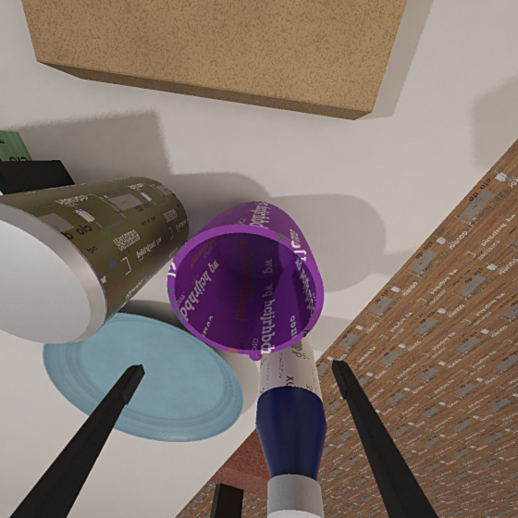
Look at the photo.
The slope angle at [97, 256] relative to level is 90°.
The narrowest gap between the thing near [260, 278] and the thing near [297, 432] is 0.3 in.
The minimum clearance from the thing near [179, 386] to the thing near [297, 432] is 1.8 in.
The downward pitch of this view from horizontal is 63°.
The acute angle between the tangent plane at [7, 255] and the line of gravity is 90°.
